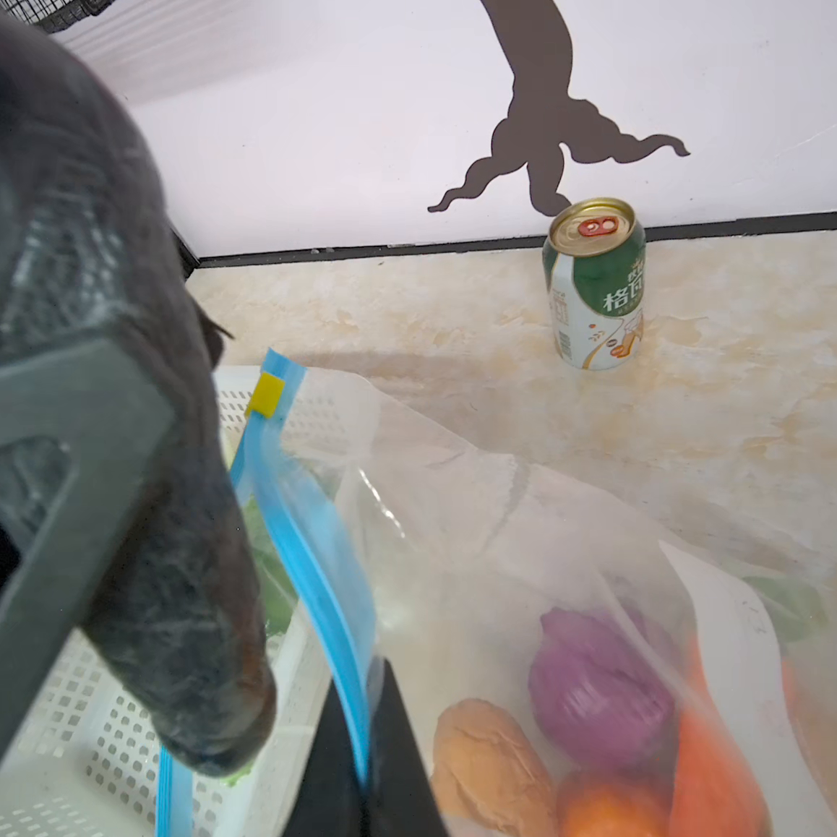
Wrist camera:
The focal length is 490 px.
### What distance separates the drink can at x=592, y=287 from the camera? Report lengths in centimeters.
32.8 cm.

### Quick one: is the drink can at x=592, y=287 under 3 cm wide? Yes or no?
No.

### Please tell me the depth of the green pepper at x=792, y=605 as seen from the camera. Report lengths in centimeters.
27.0 cm.

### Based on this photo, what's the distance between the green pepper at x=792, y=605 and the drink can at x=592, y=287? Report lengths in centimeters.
20.7 cm.

